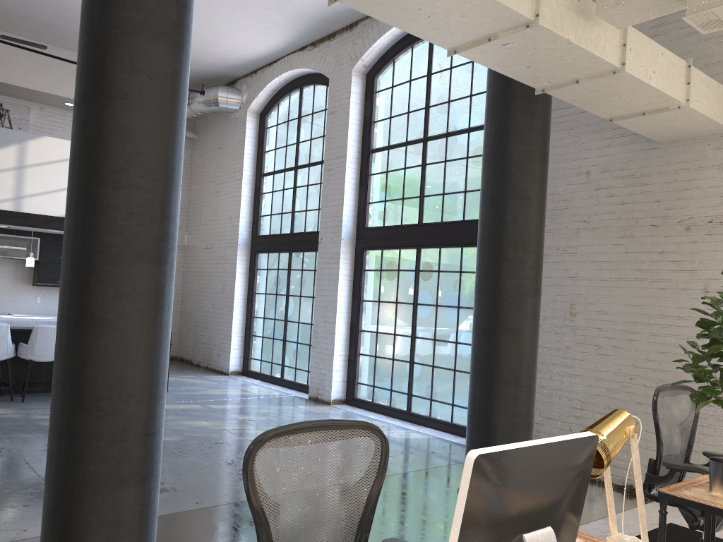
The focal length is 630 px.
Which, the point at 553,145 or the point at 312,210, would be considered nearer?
the point at 553,145

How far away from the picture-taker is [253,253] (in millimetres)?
11192

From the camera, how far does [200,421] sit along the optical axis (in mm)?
7109

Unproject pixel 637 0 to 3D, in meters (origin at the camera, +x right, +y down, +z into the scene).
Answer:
(1.39, -1.41, 3.15)

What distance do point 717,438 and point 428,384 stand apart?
346cm

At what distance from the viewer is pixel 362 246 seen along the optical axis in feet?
28.9

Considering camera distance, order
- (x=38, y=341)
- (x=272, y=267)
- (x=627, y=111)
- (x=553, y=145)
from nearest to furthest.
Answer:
(x=627, y=111), (x=553, y=145), (x=38, y=341), (x=272, y=267)

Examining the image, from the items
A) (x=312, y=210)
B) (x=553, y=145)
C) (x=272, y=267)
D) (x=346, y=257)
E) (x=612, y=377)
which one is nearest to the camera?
(x=612, y=377)

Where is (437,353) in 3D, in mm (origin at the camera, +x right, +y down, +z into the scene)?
(928, 887, 7655)

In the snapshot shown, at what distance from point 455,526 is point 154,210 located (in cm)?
220

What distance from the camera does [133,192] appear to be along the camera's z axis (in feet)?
9.52

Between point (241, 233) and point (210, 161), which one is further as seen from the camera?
point (210, 161)

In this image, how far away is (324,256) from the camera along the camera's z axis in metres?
9.07

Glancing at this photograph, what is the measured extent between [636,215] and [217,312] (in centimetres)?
802

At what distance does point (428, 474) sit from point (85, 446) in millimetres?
3395

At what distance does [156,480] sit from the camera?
3074mm

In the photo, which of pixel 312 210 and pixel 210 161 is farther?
pixel 210 161

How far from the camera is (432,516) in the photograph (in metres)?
4.43

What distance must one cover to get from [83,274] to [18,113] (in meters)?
9.75

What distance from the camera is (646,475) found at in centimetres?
365

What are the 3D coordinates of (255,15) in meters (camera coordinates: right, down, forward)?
(-1.51, -3.76, 8.89)

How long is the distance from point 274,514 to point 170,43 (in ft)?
7.33

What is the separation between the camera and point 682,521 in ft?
15.3
